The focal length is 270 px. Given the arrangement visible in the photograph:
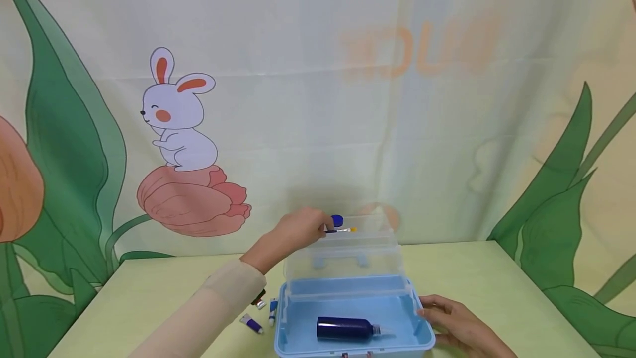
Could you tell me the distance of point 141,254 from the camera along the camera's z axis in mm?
689

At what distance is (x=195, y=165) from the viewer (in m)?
0.533

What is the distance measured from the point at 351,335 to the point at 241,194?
1.253 feet

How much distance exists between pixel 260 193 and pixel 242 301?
0.283 metres

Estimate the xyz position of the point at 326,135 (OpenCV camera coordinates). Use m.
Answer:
(0.002, -0.093, 0.528)

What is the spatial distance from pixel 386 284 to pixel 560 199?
395mm

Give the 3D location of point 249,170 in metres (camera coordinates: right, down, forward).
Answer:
(-0.157, -0.018, 0.556)

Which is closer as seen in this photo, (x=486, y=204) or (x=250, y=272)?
(x=250, y=272)

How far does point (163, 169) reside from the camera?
0.533 meters

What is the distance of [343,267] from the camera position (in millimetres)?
674

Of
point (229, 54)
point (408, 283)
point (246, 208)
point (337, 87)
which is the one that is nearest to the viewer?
point (229, 54)

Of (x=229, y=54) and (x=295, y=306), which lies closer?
(x=229, y=54)

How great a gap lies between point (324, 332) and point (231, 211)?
1.123 ft

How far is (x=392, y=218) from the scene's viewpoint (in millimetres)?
686

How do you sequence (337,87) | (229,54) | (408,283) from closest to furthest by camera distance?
1. (229,54)
2. (337,87)
3. (408,283)

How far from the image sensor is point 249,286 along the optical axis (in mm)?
359

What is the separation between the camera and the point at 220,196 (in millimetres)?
590

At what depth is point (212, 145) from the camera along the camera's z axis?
51.3 cm

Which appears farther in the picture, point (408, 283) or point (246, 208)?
point (246, 208)

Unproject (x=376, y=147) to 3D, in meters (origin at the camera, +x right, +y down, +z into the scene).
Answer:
(0.109, -0.071, 0.563)

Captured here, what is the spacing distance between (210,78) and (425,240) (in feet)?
2.190

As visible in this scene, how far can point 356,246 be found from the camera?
68.7cm

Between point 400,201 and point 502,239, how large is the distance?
1.050 feet
